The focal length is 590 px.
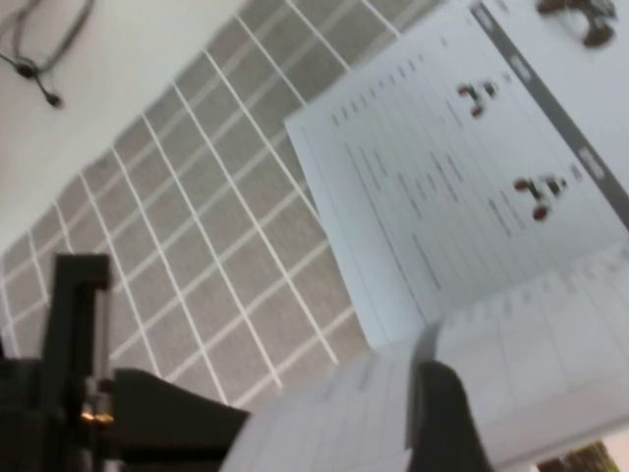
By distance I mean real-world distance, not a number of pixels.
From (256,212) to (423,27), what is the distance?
0.522ft

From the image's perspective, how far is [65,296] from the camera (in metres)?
0.176

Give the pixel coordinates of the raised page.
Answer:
[530,333]

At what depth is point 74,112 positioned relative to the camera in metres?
0.561

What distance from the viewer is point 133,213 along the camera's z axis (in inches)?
18.60

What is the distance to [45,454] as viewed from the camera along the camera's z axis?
0.481 ft

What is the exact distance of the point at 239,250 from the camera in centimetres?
40.3

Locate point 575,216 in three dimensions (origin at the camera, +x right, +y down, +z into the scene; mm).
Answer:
(124, -15, 284)

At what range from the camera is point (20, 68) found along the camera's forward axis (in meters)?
0.640

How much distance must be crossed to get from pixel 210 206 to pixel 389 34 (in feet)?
0.554

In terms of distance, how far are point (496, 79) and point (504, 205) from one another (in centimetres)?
7.5

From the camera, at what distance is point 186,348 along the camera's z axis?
40.6cm

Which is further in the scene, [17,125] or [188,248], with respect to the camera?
[17,125]

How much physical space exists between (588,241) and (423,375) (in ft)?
0.663

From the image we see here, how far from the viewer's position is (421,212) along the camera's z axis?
13.05 inches

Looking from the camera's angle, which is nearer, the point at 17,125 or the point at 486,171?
the point at 486,171

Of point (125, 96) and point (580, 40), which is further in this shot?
point (125, 96)

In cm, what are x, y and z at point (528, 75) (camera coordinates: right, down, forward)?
(11.4, -9.2, 31.8)
